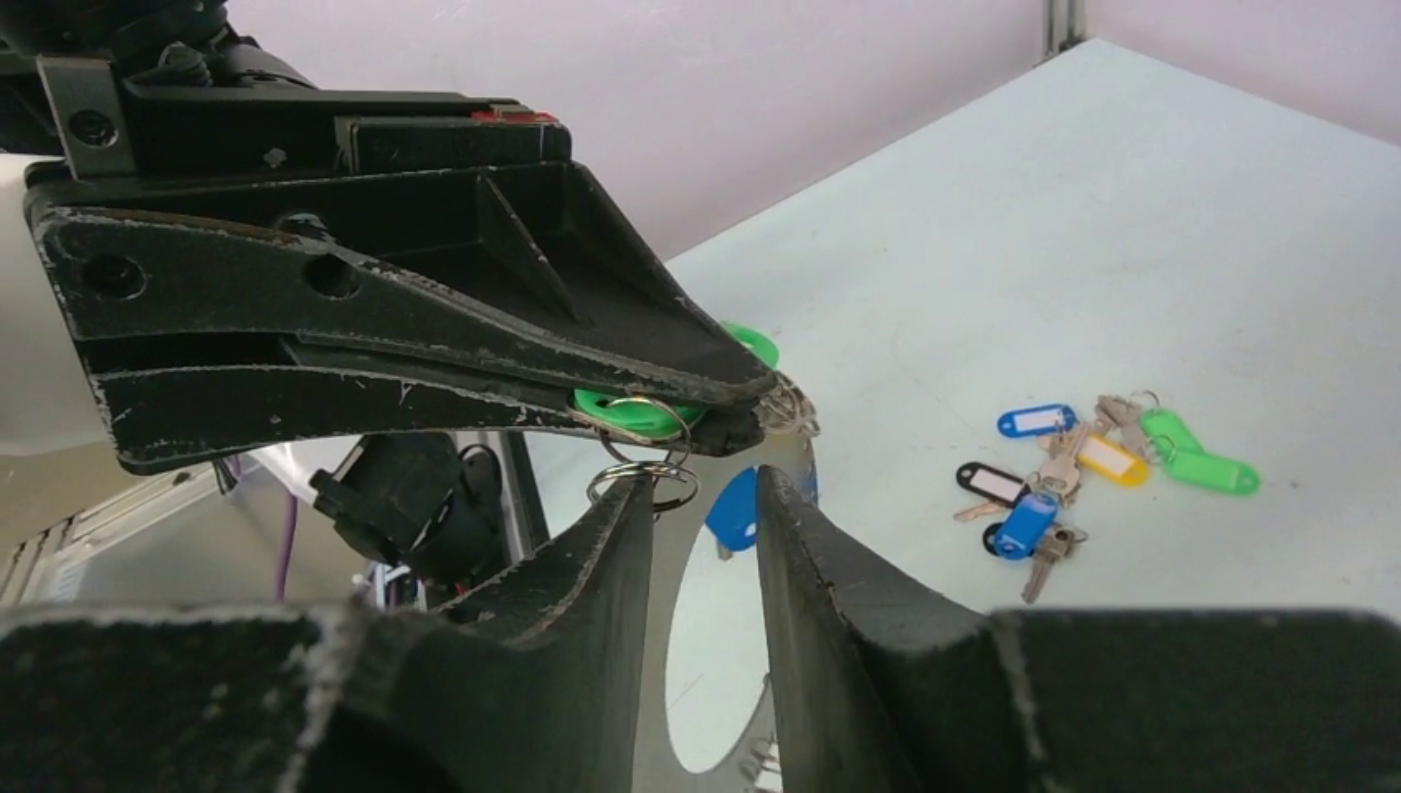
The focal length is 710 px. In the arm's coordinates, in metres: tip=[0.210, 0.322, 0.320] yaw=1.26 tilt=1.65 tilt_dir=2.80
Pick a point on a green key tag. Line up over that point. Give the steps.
Green key tag: at (1223, 474)
Where the gripper would land: (703, 481)
Offset right in the image ≈ 0.222 m
Offset up in the image ≈ 0.164 m
Image right, in the arm's axes = (cos(yaw), sin(yaw)) = (cos(1.26), sin(1.26)) = (0.306, 0.952)
Image up, in the arm's axes = (-sin(yaw), cos(yaw)) = (-0.952, 0.306)
Move = offset right · image right + offset up · image up = 0.222 · (0.306, 0.952) + 0.164 · (-0.952, 0.306) = (-0.088, 0.262) m
Target = tip + move = (0.210, 0.322) + (-0.088, 0.262) = (0.122, 0.584) m
Distance to move = √((-0.088)² + 0.262²) = 0.276 m
Lined up before moving (within 0.02 m)? 0.276 ≥ 0.02, so no
